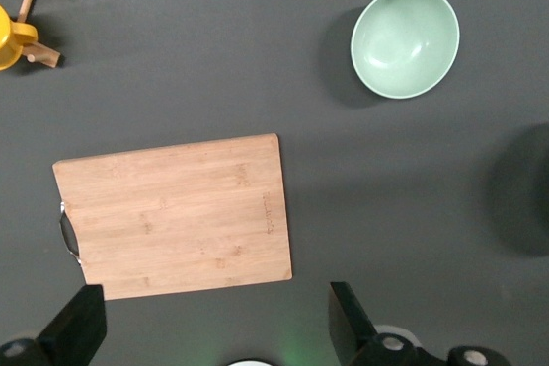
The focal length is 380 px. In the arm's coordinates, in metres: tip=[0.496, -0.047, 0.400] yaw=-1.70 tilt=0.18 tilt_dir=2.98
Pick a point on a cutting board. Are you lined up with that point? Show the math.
Cutting board: pixel (176, 218)
Going straight down, the gripper lands at: (236, 133)
Error right in the picture ~ -0.093 m
Error up in the picture ~ -0.128 m
Picture right, in the arm's axes = (cos(yaw), sin(yaw)) = (cos(-1.70), sin(-1.70)) = (-0.129, -0.992)
Picture up, in the arm's axes = (-sin(yaw), cos(yaw)) = (0.992, -0.129)
Move = error right * picture right + error up * picture up = -0.093 * (-0.129, -0.992) + (-0.128) * (0.992, -0.129) = (-0.115, 0.109) m
Goal = tip + move = (0.496, -0.047) + (-0.115, 0.109) = (0.381, 0.062) m
Distance to move = sqrt((-0.115)**2 + 0.109**2) = 0.158 m
Lined up (within 0.02 m)? 0.158 >= 0.02, so no
